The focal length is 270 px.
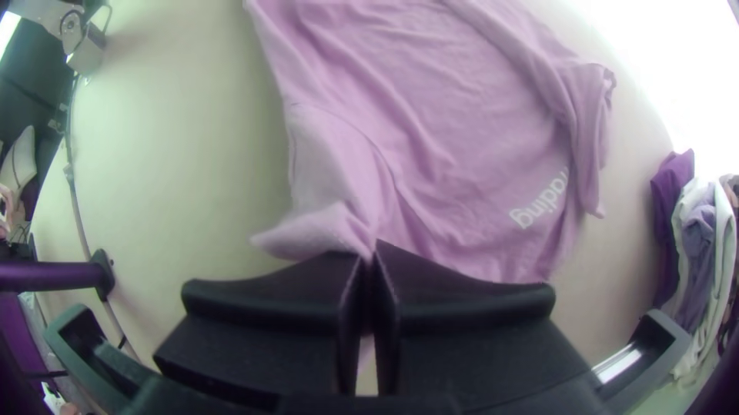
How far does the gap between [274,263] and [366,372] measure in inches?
4.17

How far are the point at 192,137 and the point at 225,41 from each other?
0.105 meters

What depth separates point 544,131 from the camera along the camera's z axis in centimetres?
19.4

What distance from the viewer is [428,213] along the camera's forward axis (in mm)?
180

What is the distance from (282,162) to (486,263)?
167mm

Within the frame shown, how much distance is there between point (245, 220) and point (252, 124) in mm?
76

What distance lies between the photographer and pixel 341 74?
193 millimetres

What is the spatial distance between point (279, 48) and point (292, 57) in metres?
0.016

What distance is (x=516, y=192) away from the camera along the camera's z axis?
0.186 meters

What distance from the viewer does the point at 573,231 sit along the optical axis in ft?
0.591

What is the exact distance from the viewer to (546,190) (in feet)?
0.592

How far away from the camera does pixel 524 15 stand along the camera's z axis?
0.225 meters

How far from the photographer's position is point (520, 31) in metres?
0.218

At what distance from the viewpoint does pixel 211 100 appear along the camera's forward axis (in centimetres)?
19.7

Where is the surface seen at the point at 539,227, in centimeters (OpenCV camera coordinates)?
(12.9, 3.9, 17.0)

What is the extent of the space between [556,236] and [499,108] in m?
0.118

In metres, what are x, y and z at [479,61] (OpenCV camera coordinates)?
(0.099, -0.104, 0.209)

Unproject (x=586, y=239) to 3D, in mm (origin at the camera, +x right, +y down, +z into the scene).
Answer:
(200, 59, 180)
